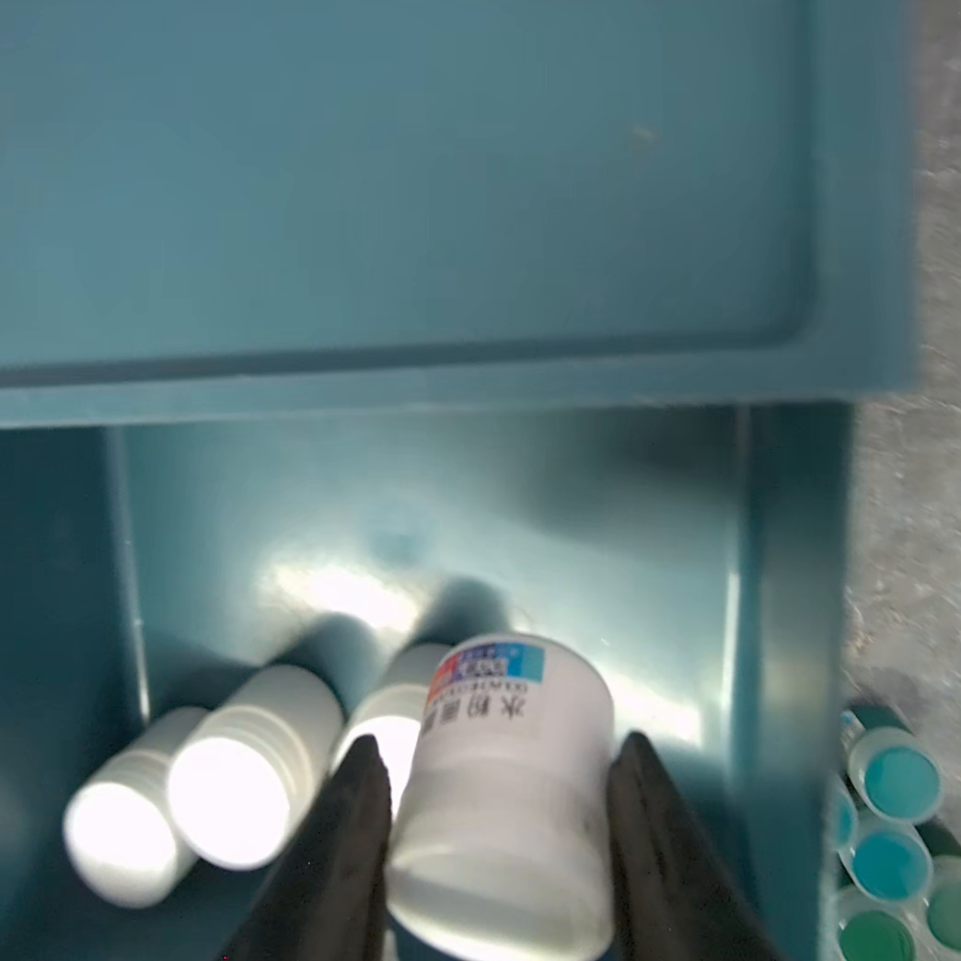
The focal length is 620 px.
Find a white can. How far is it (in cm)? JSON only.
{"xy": [133, 858], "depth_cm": 15.8}
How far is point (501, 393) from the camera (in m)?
0.088
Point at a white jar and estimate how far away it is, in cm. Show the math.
Position in the image: (514, 812)
Opposite edges: (402, 803), (605, 804)
Size in the image = √((605 - 402)² + (804 - 803)²) = 203 px
Actual size ≈ 2.7 cm
Depth = focal length × actual size / size in the image = 620 × 2.7 / 203 = 8.2 cm
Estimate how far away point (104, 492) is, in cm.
17.6
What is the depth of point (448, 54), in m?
0.088
